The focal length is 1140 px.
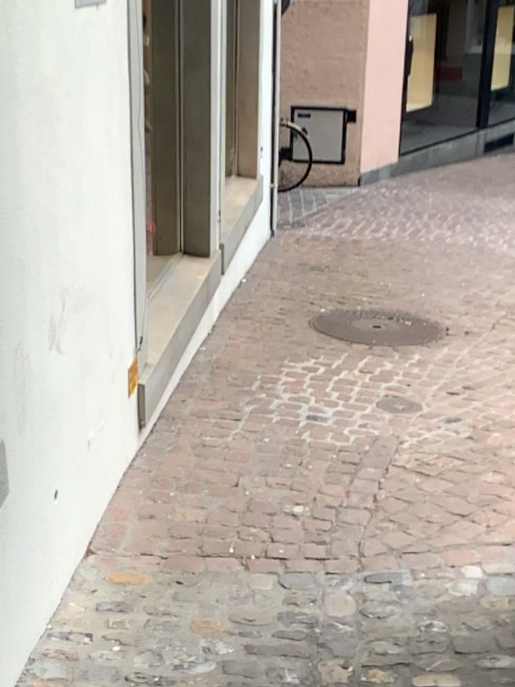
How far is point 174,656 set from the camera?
109 inches

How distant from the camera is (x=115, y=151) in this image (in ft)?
11.6

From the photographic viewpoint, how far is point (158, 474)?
3896 millimetres

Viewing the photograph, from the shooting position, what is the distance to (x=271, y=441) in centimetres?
422

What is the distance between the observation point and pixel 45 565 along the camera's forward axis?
2828 mm

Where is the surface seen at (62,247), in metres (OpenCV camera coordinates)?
(-0.49, -0.24, 2.83)

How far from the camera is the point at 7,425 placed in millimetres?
2481

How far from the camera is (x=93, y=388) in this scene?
11.0 ft

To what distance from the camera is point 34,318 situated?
8.52 feet

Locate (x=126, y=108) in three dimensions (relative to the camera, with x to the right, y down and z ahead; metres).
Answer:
(-0.42, -0.75, 3.65)

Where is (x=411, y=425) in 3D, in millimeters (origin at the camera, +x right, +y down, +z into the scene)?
(593, 317, 4419)

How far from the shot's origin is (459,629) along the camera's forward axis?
2.94 m
